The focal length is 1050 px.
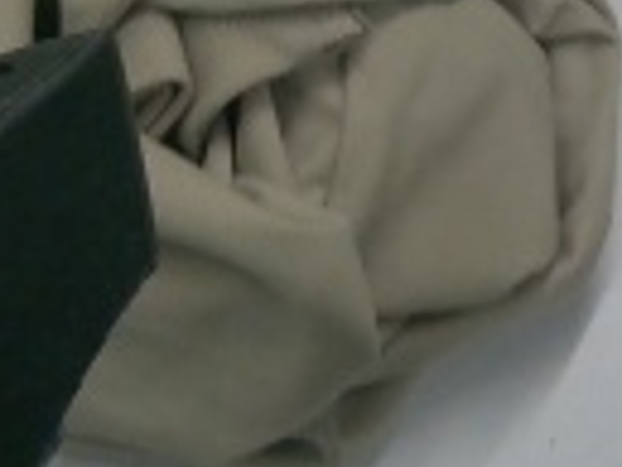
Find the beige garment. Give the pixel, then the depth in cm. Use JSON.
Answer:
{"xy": [214, 2], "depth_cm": 17.0}

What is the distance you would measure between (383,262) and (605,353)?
0.064 meters

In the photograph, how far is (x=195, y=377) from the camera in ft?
0.549

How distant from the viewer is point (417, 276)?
180 mm

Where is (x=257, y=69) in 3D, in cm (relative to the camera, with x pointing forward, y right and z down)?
(17.1, -0.8, -2.6)

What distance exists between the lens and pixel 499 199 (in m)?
0.185

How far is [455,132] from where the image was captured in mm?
187

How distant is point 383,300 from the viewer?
18.1 centimetres

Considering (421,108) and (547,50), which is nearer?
(421,108)

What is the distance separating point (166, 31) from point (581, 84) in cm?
8.7

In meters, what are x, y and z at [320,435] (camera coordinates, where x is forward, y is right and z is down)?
(0.186, 0.003, 0.034)

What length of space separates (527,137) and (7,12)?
8.9 cm

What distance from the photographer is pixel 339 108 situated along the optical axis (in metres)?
0.178

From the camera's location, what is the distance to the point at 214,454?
6.78 inches

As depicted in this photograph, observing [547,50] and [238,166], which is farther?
[547,50]

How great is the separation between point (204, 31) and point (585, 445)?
108 mm

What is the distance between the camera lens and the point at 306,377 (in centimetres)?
16.3
